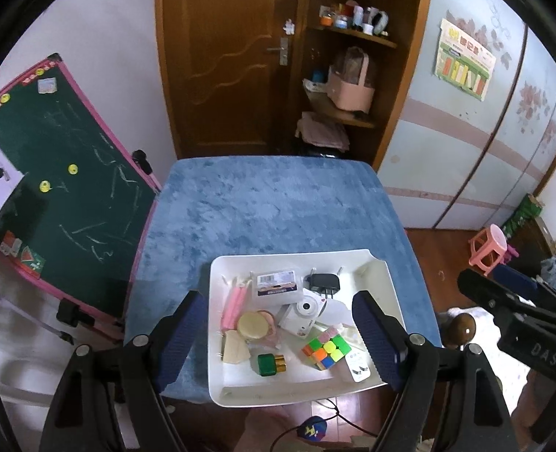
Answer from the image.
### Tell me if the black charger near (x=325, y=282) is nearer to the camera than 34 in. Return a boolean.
true

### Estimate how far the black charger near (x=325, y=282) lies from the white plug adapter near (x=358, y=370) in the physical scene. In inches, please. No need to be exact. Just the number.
7

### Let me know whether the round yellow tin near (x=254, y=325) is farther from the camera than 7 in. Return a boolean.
true

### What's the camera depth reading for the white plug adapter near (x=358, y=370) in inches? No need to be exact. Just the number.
11

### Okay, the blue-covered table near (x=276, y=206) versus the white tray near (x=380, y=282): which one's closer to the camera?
white tray

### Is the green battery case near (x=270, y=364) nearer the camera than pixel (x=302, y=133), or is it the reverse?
green battery case near (x=270, y=364)

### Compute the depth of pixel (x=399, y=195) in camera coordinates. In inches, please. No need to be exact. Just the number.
46

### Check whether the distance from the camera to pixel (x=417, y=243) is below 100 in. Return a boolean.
true

